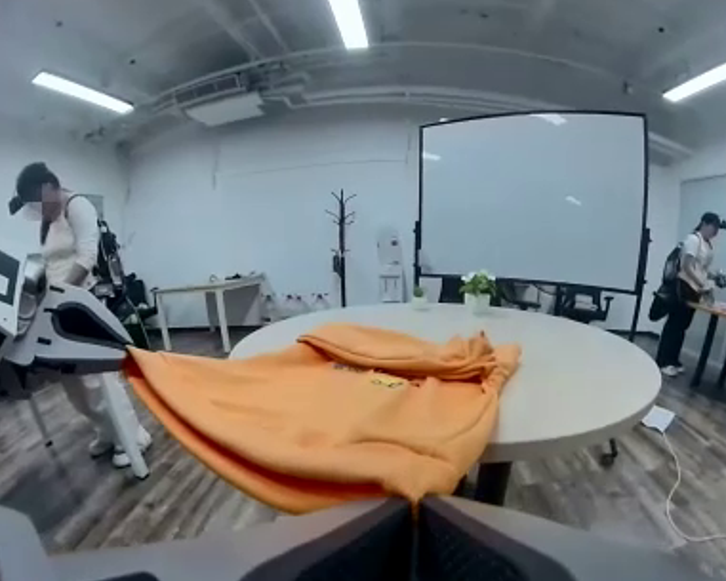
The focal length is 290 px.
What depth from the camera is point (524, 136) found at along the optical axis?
126.5 centimetres

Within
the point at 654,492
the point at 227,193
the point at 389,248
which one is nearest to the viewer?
the point at 654,492

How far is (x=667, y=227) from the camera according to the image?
266.9cm

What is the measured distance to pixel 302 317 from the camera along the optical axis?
93.5 cm

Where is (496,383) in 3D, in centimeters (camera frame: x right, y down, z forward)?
(17.0, 11.6, 32.7)

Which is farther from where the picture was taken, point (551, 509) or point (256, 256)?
point (256, 256)

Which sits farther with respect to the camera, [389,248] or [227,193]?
[227,193]

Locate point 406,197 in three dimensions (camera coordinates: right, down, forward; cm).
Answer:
(49.4, -112.1, 343.0)

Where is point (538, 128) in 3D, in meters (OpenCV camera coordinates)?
(0.809, -0.846, 1.218)

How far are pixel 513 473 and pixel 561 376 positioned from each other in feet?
3.167

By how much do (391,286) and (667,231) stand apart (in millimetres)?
3894

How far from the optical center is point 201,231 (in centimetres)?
394.0

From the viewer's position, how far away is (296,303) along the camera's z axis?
360.0 centimetres

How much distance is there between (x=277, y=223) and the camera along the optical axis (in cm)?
372.9

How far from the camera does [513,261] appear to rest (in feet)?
4.473

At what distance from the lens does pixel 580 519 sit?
643 mm

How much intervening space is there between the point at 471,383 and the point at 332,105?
4.101 metres

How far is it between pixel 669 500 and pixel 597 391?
1.182 metres

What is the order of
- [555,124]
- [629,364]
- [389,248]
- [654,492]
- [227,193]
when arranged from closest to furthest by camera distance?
[629,364] → [654,492] → [555,124] → [389,248] → [227,193]

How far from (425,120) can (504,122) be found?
2.390m

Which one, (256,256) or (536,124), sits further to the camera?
(256,256)

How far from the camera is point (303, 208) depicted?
365.8 cm

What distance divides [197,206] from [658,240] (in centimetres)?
629.5
